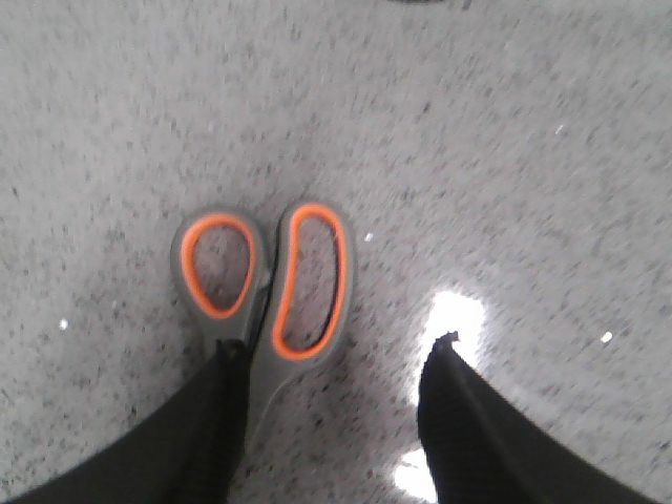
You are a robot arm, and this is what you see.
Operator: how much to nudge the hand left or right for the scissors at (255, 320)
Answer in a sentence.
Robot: For the fingers to line up with the scissors at (255, 320), the hand should shift 3.2 centimetres left.
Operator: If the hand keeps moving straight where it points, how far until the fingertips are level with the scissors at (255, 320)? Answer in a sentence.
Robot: The gripper's remaining advance to be level with the scissors at (255, 320) is 9.2 centimetres.
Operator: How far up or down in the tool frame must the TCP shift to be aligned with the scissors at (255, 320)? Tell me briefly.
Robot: It's 3.9 centimetres down.
